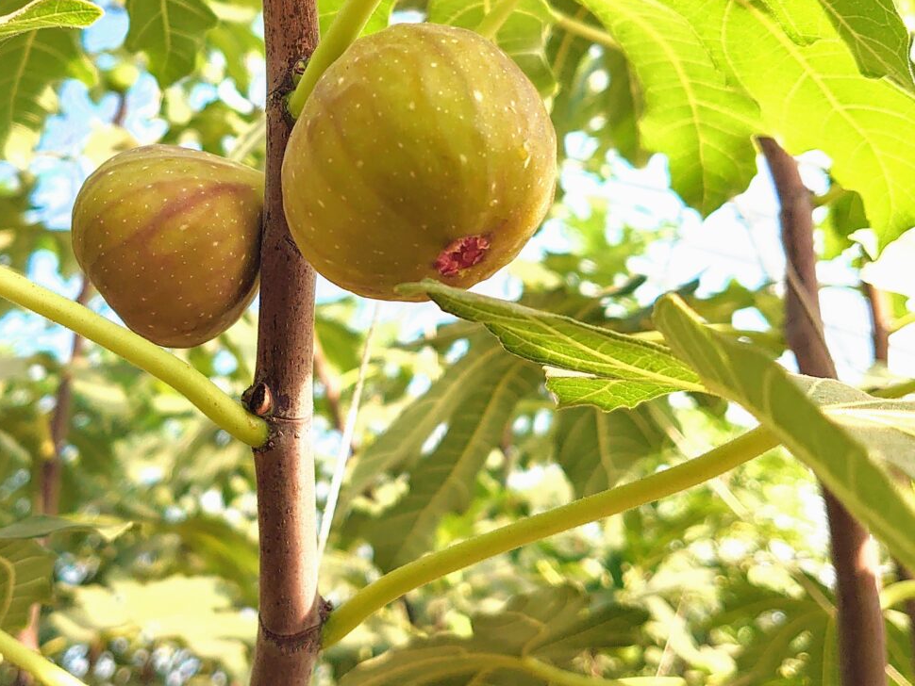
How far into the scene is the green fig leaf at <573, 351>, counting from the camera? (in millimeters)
282 millimeters
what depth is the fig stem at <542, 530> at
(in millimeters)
289 millimeters
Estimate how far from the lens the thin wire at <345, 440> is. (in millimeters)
374 millimeters
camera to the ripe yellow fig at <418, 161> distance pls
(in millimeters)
278 millimeters
